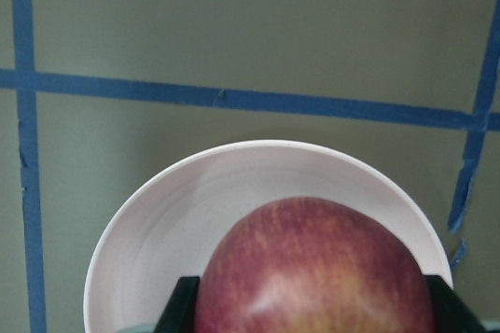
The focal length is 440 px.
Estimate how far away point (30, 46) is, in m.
0.218
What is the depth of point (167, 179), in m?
0.209
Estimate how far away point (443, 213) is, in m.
0.246
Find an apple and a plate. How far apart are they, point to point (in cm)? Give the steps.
Apple: pixel (316, 325), depth ≈ 11.1 cm
Plate: pixel (162, 236), depth ≈ 23.3 cm
Gap in the image plane ≈ 7.2 cm
Depth gap = 23.3 − 11.1 = 12.2 cm
Total distance = √(gap in the image plane² + depth gap²) = √(7.2² + 12.2²) = 14.2 cm
